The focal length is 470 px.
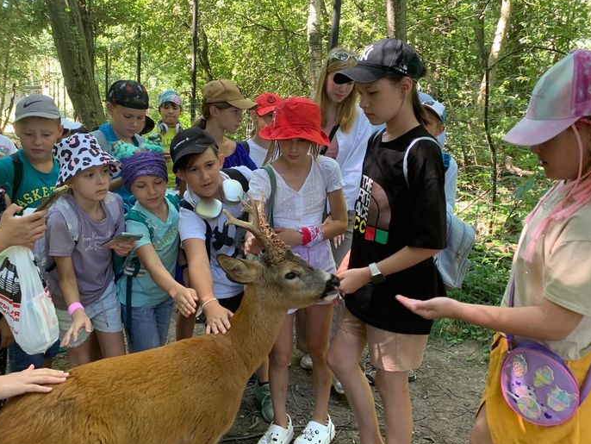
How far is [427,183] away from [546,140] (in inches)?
26.7

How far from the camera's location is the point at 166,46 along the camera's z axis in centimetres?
1939

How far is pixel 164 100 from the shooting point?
7521 mm

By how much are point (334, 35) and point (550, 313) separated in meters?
5.92

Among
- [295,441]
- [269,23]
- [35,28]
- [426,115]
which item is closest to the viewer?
[426,115]

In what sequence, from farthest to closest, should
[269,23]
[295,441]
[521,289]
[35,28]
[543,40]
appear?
[269,23]
[35,28]
[543,40]
[295,441]
[521,289]

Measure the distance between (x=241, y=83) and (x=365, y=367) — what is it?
17.3 m

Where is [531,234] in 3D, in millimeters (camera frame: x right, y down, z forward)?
(1019, 55, 2072)

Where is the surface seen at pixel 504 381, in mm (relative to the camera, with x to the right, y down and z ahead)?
(933, 713, 2155)

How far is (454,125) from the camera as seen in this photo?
7.99 m

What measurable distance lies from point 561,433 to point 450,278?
1361 mm

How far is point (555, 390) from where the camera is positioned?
6.48 ft

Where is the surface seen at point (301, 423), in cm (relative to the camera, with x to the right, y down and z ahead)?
(5, 172, 405)

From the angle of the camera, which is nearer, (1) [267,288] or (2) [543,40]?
(1) [267,288]

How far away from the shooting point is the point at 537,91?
1.97 metres

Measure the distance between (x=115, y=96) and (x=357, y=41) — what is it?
1204 centimetres

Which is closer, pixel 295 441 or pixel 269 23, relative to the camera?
pixel 295 441

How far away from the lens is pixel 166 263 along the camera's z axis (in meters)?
3.46

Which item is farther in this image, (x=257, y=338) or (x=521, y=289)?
(x=257, y=338)

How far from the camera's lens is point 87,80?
25.6 feet

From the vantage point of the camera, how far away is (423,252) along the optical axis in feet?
8.36

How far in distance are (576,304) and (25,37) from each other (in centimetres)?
1956

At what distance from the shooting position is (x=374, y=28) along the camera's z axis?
14070 millimetres
